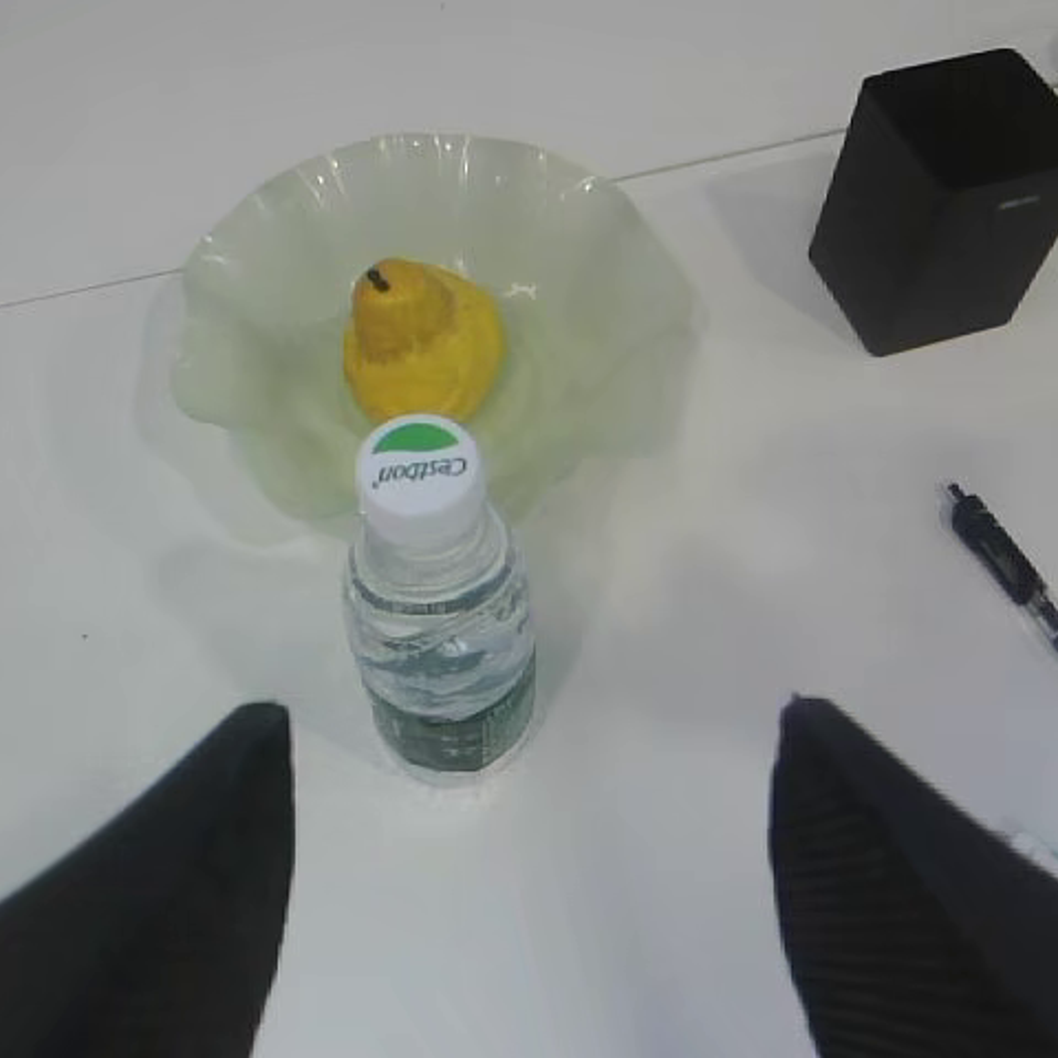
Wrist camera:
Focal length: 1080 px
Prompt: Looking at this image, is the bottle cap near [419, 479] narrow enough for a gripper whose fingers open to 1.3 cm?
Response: Nope

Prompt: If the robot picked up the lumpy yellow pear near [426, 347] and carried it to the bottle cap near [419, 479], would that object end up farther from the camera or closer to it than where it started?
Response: closer

